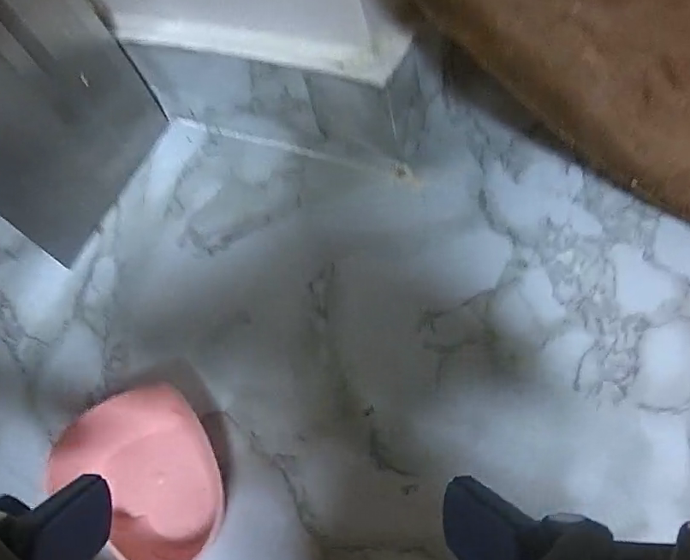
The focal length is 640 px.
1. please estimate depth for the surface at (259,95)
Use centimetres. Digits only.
27.4
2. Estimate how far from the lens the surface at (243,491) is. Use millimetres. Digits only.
229
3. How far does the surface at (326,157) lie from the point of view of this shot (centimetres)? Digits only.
28.7
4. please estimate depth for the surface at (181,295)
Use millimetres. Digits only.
273
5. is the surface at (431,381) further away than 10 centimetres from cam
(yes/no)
yes
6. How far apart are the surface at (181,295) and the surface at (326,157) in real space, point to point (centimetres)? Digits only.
9.0
